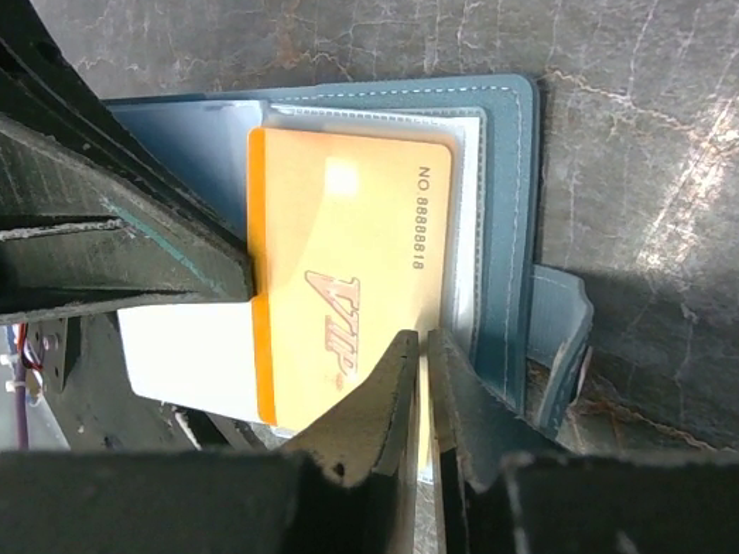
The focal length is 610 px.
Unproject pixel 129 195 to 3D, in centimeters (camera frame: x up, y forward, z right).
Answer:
(2.0, 15.6, -5.9)

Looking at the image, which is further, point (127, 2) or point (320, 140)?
point (127, 2)

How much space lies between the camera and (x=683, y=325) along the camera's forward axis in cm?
11.1

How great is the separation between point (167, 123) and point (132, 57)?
0.136 m

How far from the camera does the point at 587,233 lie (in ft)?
0.409

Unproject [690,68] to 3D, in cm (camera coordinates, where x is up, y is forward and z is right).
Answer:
(3.8, 10.5, 5.9)

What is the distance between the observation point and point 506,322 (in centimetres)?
13.4

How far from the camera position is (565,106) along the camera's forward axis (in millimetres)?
125

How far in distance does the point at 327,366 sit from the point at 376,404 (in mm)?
70

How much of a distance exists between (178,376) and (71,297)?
0.140 ft

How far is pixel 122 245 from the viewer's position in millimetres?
165

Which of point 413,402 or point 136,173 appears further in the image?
point 136,173

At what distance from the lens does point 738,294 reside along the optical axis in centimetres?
10.3

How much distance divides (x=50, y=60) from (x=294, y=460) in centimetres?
16.8

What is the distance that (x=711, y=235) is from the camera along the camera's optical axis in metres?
0.106

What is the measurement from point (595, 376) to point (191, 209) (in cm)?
10.8

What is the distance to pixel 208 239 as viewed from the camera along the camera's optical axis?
0.160m

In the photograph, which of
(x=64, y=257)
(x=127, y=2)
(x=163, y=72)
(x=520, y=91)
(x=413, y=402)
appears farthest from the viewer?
(x=127, y=2)

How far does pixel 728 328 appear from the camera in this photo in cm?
10.5

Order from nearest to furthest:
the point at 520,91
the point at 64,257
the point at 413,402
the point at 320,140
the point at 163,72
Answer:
the point at 413,402 < the point at 520,91 < the point at 320,140 < the point at 64,257 < the point at 163,72

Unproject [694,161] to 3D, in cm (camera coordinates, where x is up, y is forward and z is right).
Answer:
(2.1, 10.7, 6.0)

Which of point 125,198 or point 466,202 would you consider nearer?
point 466,202
